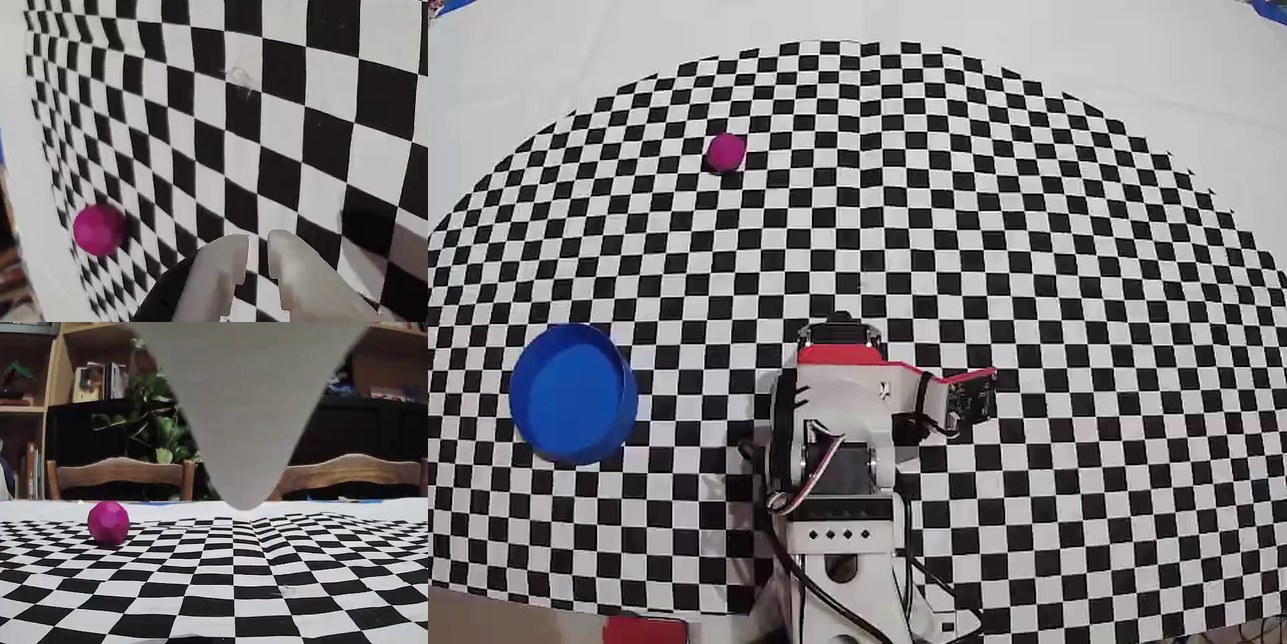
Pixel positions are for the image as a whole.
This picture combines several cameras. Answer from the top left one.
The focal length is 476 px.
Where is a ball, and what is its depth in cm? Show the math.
Position in the image: (98, 227)
Endpoints: (100, 204), (100, 256)
Size in pixels = 256 - 204 = 52 px
True size ≈ 3.3 cm
Depth = focal length * true size / size in pixels = 476 * 3.3 / 52 = 30.2 cm
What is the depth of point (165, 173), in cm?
23.4
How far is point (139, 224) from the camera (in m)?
0.279
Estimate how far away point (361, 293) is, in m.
0.153
